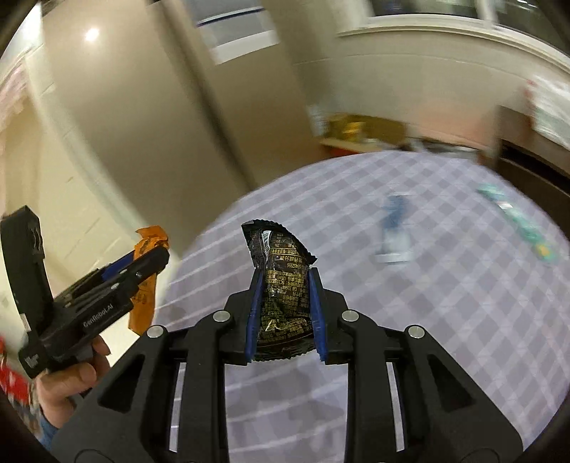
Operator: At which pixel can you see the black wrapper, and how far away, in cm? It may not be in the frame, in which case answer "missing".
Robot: (x=281, y=289), 11.0 cm
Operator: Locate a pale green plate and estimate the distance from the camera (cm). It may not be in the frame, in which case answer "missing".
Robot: missing
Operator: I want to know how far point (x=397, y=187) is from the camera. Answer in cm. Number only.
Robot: 27.3
